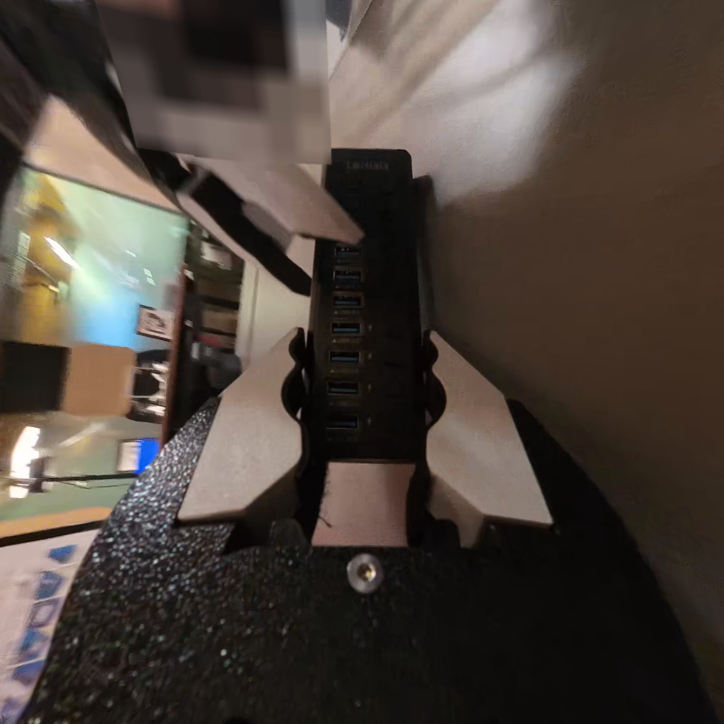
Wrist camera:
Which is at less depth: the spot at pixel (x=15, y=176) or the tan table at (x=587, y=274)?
tan table at (x=587, y=274)
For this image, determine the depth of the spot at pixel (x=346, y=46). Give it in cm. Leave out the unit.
30.0
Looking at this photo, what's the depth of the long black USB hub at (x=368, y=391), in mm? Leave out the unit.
120
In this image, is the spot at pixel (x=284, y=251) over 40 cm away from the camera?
No
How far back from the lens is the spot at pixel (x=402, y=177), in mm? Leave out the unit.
158
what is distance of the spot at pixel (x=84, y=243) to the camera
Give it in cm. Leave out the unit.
317.9
